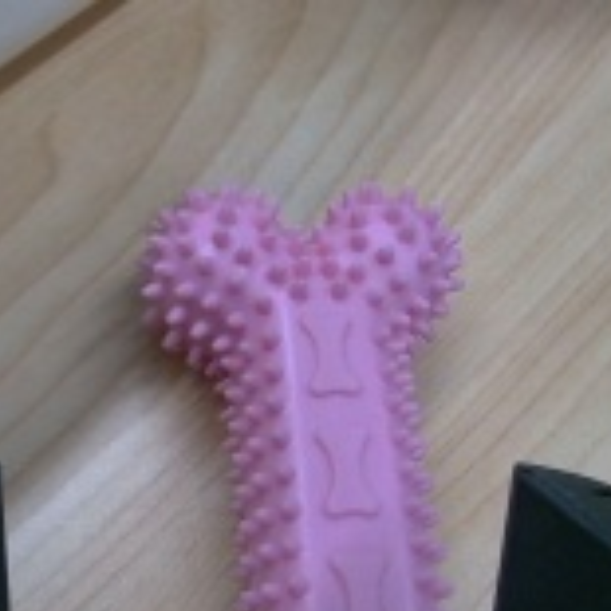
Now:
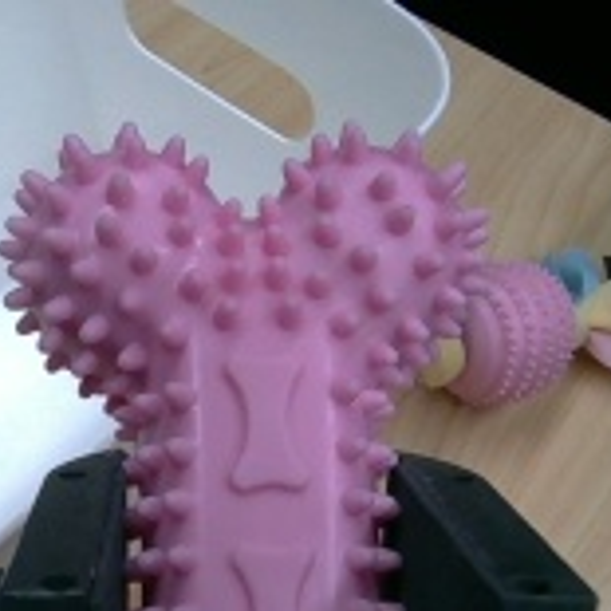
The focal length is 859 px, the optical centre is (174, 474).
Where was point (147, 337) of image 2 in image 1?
moved
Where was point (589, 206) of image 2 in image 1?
out of view
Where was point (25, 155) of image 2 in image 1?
out of view
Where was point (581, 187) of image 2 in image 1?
out of view
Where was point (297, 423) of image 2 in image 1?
moved
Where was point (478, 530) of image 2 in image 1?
on the gripper
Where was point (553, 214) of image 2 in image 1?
out of view
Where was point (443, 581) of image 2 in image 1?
on the gripper
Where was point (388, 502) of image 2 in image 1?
on the gripper
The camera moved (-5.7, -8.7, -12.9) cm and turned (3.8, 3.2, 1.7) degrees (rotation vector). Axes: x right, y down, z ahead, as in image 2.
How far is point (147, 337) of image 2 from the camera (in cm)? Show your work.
Same point in image 1: it moved, so can't triangulate
Depth ≈ 9.1 cm
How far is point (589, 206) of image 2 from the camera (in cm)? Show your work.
Same point in image 1: out of view, so can't triangulate
Depth ≈ 41.7 cm
